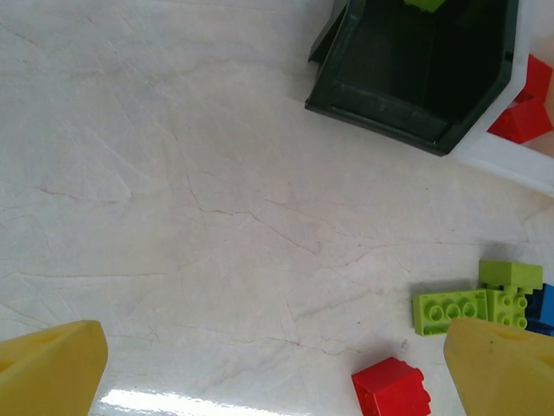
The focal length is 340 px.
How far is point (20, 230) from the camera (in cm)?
21.2
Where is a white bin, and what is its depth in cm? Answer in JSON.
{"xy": [511, 166], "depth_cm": 26.9}
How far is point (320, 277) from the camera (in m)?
0.258
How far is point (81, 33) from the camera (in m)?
0.234
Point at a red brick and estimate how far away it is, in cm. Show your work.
Location: (391, 388)
Opposite edges: (353, 386), (423, 386)
Size in pixels = 423 - 353 = 70 px
Actual size ≈ 4.9 cm
Distance = focal length · actual size / size in pixels = 340 · 4.9 / 70 = 23.8 cm
